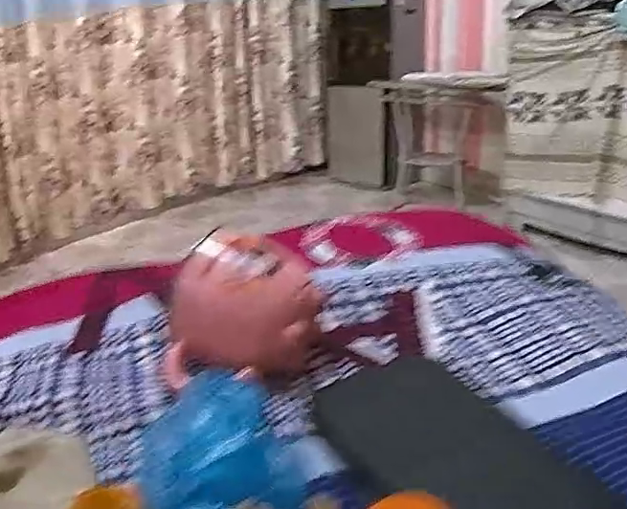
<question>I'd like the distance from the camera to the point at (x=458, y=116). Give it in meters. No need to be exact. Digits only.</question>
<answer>2.5</answer>
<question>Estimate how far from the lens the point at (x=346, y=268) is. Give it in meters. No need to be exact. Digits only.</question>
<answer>0.4</answer>
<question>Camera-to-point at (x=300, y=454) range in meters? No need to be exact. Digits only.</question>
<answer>0.3</answer>
